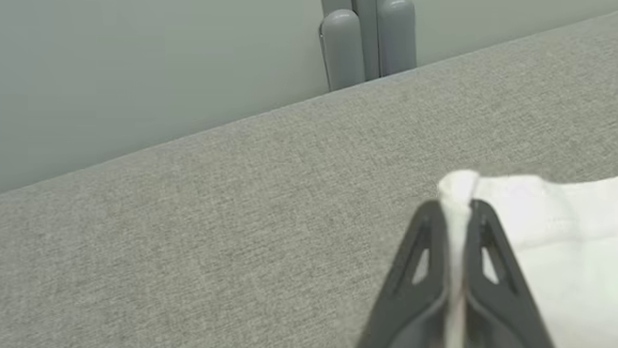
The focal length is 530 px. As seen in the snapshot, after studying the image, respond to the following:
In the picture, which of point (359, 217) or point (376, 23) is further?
point (376, 23)

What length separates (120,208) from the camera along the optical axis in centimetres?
26.1

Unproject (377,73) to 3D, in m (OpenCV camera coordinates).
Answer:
(0.081, -0.118, 0.612)

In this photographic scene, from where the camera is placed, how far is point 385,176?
9.51 inches

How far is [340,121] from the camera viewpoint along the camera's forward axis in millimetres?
279

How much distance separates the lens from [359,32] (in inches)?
21.77

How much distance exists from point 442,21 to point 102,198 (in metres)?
0.46

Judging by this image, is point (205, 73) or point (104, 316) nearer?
point (104, 316)

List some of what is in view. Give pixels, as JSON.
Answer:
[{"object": "white sleeve", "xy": [609, 270]}]

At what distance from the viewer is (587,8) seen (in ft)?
2.13

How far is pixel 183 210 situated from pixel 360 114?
0.10 metres

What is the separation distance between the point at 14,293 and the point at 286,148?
0.13 metres

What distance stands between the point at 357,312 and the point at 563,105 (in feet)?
0.51

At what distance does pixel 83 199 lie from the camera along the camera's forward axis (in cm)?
27.3

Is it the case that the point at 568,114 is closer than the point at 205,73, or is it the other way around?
the point at 568,114

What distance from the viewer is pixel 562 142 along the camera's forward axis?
23.4 centimetres

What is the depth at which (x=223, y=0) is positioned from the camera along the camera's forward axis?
1.651 ft

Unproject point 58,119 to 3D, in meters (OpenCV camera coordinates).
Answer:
(-0.221, -0.049, 0.536)
